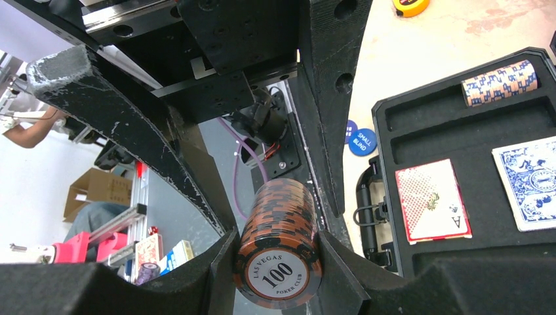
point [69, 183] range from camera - 215.9cm.
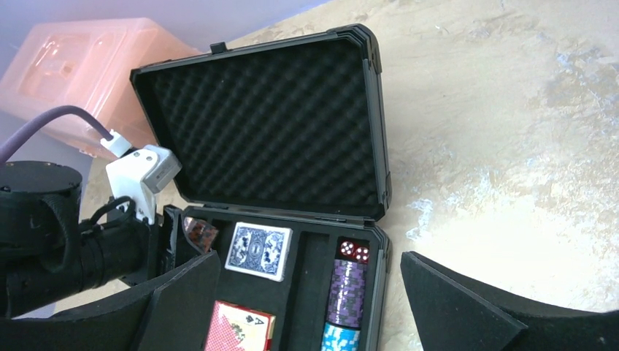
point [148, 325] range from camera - 8.1cm.
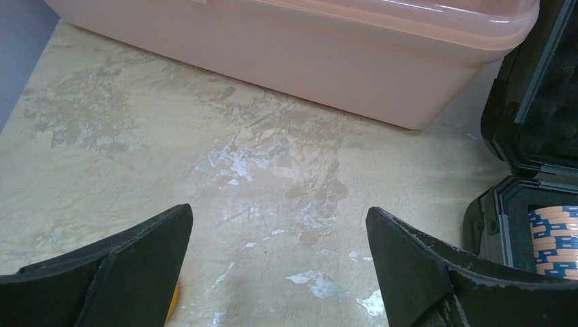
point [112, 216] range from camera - 22.7cm.
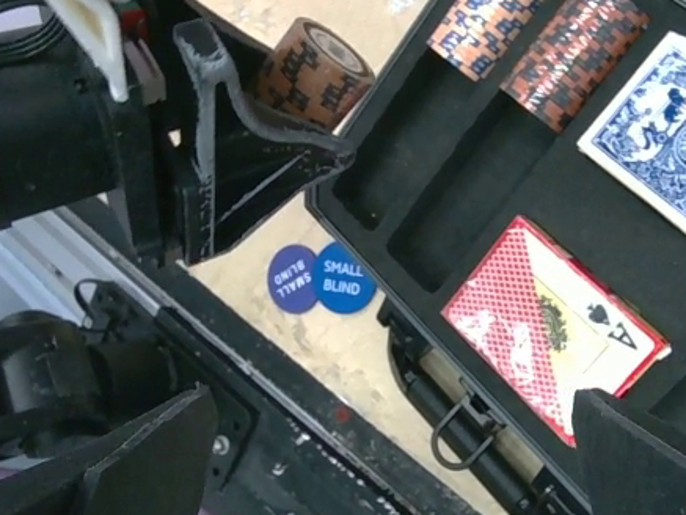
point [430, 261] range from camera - 38.4cm.
